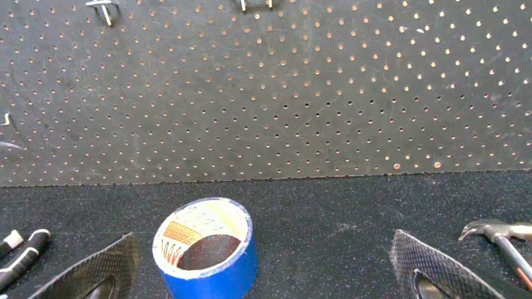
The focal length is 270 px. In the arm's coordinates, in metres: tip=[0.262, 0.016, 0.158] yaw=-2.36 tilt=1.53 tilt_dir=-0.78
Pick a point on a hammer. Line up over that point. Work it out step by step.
Hammer: pixel (499, 231)
Spot straight below the gripper: below the image
Offset right in the image ≈ 0.212 m
Offset up in the image ≈ 0.120 m
Image right, in the arm's axes = (cos(yaw), sin(yaw)) = (cos(-2.36), sin(-2.36)) = (-0.710, -0.704)
Image up, in the arm's axes = (-sin(yaw), cos(yaw)) = (0.704, -0.710)
Move = offset right · image right + offset up · image up = 0.212 · (-0.710, -0.704) + 0.120 · (0.704, -0.710) = (-0.066, -0.234) m
Goal = tip + move = (0.262, 0.016) + (-0.066, -0.234) = (0.196, -0.218) m
Distance to move = √((-0.066)² + (-0.234)²) = 0.243 m
Lined up before moving (within 0.02 m)? 0.243 ≥ 0.02, so no
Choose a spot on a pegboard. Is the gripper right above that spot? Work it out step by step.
Pegboard: pixel (208, 91)
Spot straight below the gripper: below the image
Offset right in the image ≈ -0.078 m
Offset up in the image ≈ 0.254 m
Image right, in the arm's axes = (cos(yaw), sin(yaw)) = (cos(-2.36), sin(-2.36)) = (-0.710, -0.704)
Image up, in the arm's axes = (-sin(yaw), cos(yaw)) = (0.704, -0.710)
Move = offset right · image right + offset up · image up = -0.078 · (-0.710, -0.704) + 0.254 · (0.704, -0.710) = (0.234, -0.125) m
Goal = tip + move = (0.262, 0.016) + (0.234, -0.125) = (0.496, -0.109) m
Distance to move = √(0.234² + (-0.125)²) = 0.265 m
Lined up (within 0.02 m)? 0.265 ≥ 0.02, so no
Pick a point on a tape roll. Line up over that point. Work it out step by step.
Tape roll: pixel (205, 257)
Spot straight below the gripper: below the image
Offset right in the image ≈ -0.076 m
Offset up in the image ≈ 0.112 m
Image right, in the arm's axes = (cos(yaw), sin(yaw)) = (cos(-2.36), sin(-2.36)) = (-0.710, -0.704)
Image up, in the arm's axes = (-sin(yaw), cos(yaw)) = (0.704, -0.710)
Move = offset right · image right + offset up · image up = -0.076 · (-0.710, -0.704) + 0.112 · (0.704, -0.710) = (0.133, -0.026) m
Goal = tip + move = (0.262, 0.016) + (0.133, -0.026) = (0.395, -0.010) m
Distance to move = √(0.133² + (-0.026)²) = 0.136 m
Lined up before moving (within 0.02 m)? 0.136 ≥ 0.02, so no
